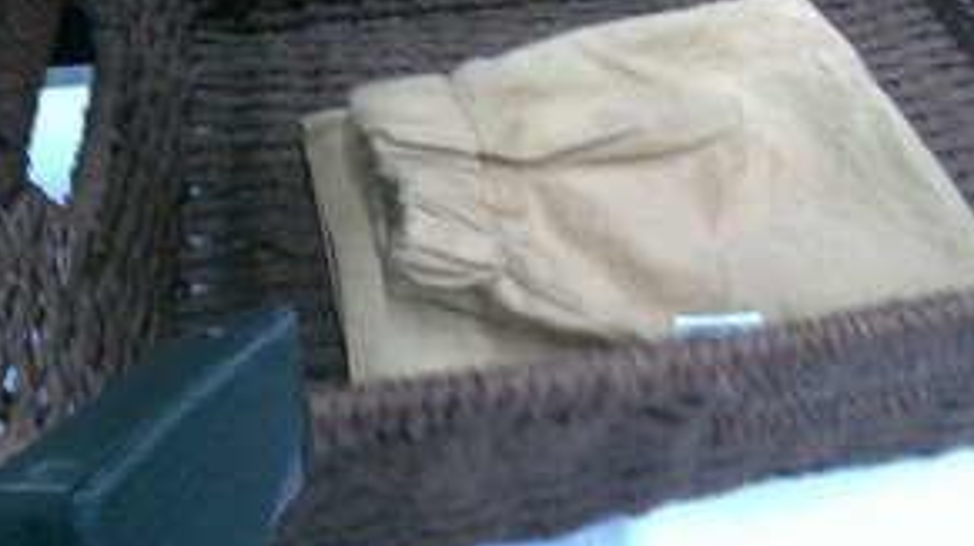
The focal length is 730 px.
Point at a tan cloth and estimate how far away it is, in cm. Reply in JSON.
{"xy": [647, 172], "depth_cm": 27.3}
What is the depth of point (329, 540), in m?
0.175
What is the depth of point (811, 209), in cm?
26.8
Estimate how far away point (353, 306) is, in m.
0.243
